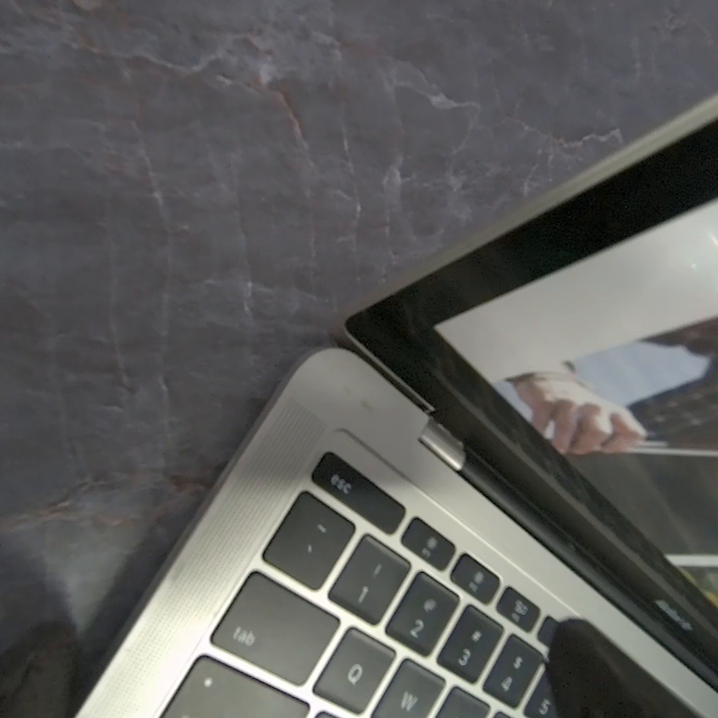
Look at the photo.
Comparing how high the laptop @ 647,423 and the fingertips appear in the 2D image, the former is higher.
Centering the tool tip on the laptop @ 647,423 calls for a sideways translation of 65 mm to the right.
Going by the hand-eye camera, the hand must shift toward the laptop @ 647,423 up.
